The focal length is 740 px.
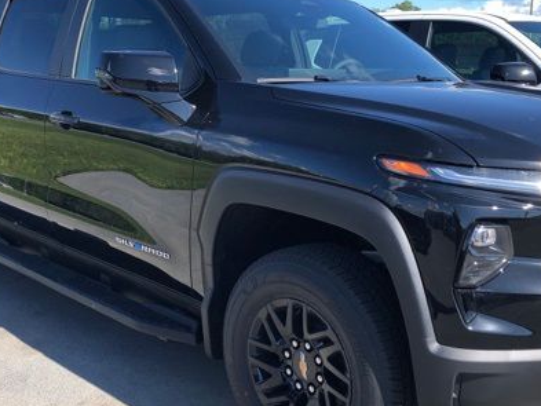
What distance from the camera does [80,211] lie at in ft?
11.5

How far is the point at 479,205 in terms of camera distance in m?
2.12

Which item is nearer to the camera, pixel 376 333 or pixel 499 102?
pixel 376 333

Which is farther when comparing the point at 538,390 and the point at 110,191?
the point at 110,191

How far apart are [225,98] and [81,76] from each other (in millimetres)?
1068

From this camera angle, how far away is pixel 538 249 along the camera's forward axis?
2159mm

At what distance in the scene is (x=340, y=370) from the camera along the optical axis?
97.8 inches

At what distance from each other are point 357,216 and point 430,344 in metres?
0.44

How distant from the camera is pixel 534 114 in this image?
8.38ft

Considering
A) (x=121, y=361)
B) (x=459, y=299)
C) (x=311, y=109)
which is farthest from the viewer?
(x=121, y=361)

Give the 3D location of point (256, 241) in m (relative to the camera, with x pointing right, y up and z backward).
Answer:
(-0.05, -0.15, -2.90)

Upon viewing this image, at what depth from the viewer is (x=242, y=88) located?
2813 millimetres

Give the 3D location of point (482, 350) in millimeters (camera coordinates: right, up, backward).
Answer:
(617, -429, -2143)

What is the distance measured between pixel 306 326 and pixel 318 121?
703mm

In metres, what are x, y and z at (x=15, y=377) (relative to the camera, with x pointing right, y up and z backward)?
(-1.19, -0.82, -3.51)

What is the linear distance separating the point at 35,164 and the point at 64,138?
35 centimetres

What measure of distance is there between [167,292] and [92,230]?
21.4 inches

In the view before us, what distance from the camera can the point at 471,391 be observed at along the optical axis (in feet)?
7.12

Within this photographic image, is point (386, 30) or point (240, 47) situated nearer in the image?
point (240, 47)

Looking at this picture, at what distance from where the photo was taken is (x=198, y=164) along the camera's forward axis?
2839mm

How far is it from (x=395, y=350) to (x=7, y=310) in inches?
112

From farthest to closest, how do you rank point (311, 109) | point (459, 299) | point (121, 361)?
point (121, 361) > point (311, 109) > point (459, 299)

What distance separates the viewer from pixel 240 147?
8.83 ft
